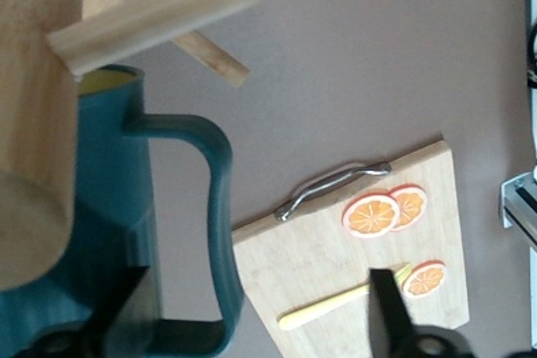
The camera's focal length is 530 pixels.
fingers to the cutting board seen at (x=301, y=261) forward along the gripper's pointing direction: 14.0 in
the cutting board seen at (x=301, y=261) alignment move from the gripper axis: right 0.8 in / down 4.7 in
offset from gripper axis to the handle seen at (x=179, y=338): left 1.0 in / down 0.3 in
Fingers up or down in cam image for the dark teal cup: up
